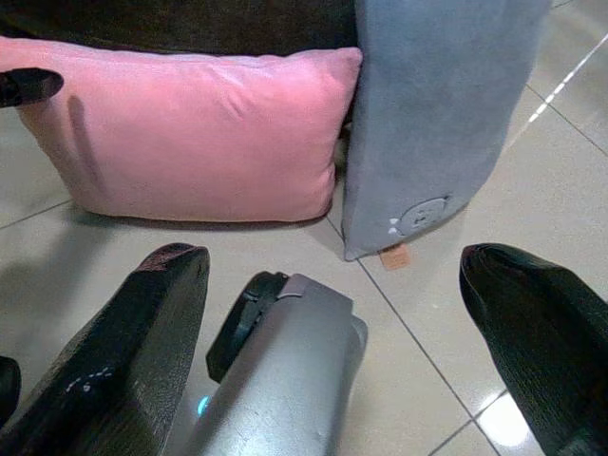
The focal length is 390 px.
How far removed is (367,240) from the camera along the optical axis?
1.795ft

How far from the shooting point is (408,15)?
34.4 cm

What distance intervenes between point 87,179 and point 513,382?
49.1cm

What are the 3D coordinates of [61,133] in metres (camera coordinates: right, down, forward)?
(-0.255, -0.096, 0.408)

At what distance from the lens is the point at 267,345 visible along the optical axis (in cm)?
18.9

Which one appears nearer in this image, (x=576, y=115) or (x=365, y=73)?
(x=365, y=73)

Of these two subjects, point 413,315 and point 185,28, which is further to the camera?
point 413,315

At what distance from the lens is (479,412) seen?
51.6cm

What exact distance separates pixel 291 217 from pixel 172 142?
0.194 meters

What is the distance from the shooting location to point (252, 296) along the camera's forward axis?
231mm

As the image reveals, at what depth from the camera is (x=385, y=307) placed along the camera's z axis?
553 mm

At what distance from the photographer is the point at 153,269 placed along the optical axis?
7.7cm

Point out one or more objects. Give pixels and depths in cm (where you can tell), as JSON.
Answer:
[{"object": "small orange tag", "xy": [394, 257], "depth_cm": 59.1}, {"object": "pink pillow", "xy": [200, 133], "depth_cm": 41.3}, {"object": "grey pillow", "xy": [439, 114], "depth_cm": 40.8}, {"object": "small round embossed emblem", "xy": [423, 215], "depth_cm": 52.2}, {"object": "tiled floor", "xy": [446, 314]}]

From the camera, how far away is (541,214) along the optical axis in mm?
669

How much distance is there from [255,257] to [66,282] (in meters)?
0.255

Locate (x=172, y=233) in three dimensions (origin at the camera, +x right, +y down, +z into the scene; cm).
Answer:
(-18.9, 1.3, 56.2)

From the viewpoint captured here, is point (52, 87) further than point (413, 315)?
No

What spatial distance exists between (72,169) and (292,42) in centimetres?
29.3
